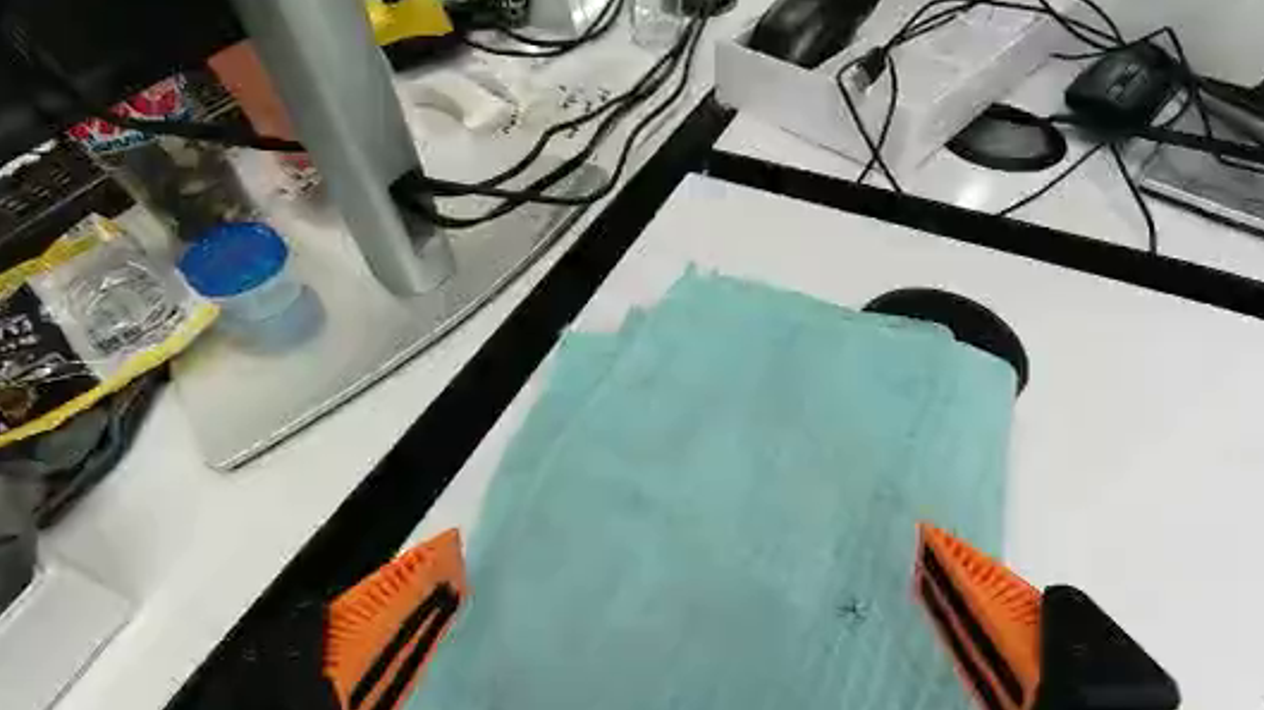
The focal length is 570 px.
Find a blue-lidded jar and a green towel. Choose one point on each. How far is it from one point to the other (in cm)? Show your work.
Blue-lidded jar: pixel (232, 264), depth ≈ 34.7 cm
Green towel: pixel (691, 668), depth ≈ 18.8 cm
Difference in the image plane ≈ 33.2 cm
Depth difference = 34.7 − 18.8 = 15.9 cm
Distance = √(difference in the image plane² + depth difference²) = √(33.2² + 15.9²) = 36.8 cm
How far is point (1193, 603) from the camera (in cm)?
22.1
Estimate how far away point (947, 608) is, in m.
0.159
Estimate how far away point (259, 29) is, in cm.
25.0
